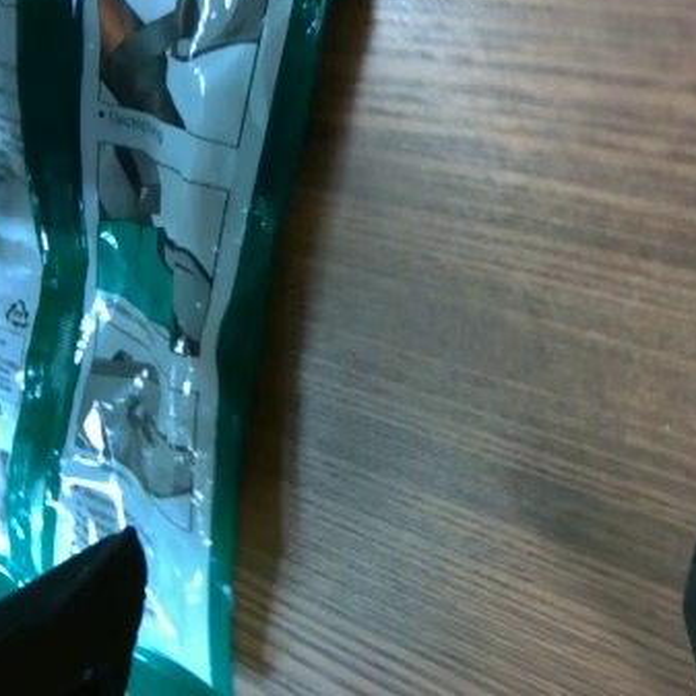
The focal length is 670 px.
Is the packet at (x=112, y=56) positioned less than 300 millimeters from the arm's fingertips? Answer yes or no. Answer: Yes.
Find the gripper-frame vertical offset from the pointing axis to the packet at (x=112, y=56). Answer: Up by 63 millimeters.
